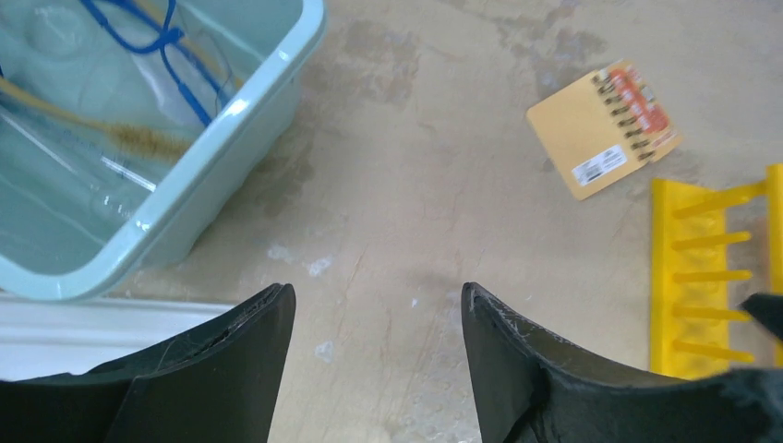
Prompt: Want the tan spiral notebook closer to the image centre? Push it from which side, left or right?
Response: Right.

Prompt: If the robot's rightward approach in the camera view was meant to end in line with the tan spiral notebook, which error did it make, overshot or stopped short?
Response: Stopped short.

